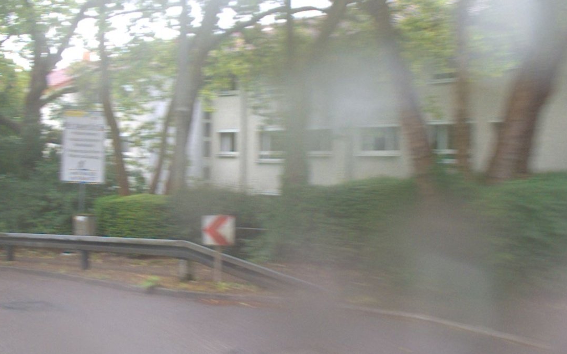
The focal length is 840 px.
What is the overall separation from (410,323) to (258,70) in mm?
20073

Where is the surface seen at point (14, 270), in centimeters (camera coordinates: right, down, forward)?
(-661, 219, 2044)

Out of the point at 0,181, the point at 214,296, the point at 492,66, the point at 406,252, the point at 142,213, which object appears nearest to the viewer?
the point at 214,296

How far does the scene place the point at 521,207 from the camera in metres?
11.8

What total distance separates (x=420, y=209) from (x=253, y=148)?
73.6 feet

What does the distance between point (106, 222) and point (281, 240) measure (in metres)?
6.64

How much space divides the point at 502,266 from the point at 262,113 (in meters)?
19.1

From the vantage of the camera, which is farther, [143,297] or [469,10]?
[143,297]

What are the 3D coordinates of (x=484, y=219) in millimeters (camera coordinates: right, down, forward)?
(2774, 564, 11781)

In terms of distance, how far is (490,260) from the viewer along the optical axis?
11.8 meters

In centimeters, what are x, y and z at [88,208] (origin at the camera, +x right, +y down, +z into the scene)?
(-569, 88, 2448)

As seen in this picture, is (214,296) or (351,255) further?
(351,255)

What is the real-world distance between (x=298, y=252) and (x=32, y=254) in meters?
10.0

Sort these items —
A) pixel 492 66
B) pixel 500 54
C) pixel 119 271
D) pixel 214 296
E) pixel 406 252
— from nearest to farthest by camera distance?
1. pixel 214 296
2. pixel 406 252
3. pixel 119 271
4. pixel 500 54
5. pixel 492 66

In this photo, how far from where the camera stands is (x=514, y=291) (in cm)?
1200

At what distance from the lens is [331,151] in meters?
33.6

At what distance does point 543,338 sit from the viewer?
918 centimetres

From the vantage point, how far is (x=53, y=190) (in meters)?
24.5

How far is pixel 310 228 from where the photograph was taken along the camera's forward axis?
17.4 m

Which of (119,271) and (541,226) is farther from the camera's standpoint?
(119,271)

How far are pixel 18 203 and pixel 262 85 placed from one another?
31.9 ft

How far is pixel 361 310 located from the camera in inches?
468

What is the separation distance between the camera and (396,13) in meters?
13.3
